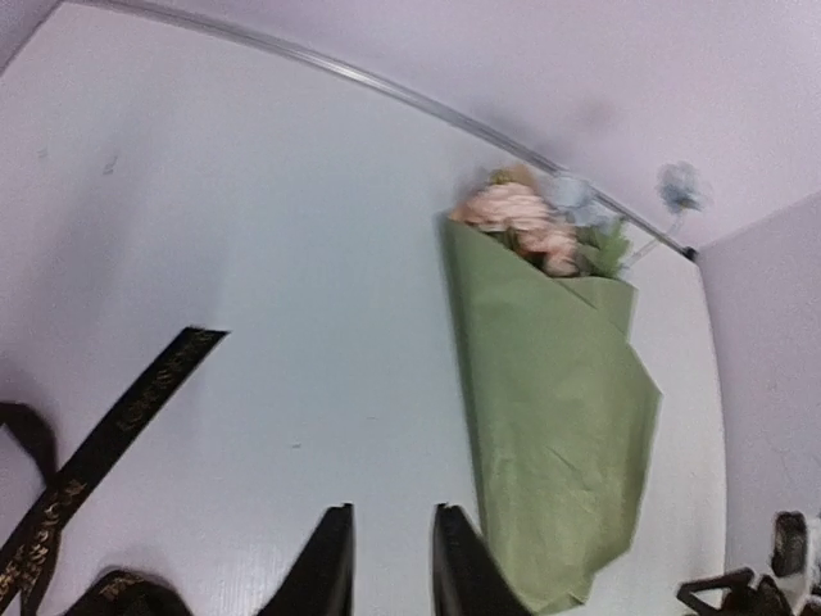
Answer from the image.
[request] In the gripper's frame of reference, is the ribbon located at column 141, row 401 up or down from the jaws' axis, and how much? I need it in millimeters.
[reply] 80 mm down
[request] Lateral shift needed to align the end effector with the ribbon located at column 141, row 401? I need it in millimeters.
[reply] 171 mm to the left
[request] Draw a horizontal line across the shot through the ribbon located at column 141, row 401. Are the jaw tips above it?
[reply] no
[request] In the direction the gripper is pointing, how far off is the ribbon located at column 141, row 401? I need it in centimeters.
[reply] about 13.3 cm
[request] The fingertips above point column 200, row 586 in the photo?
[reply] yes
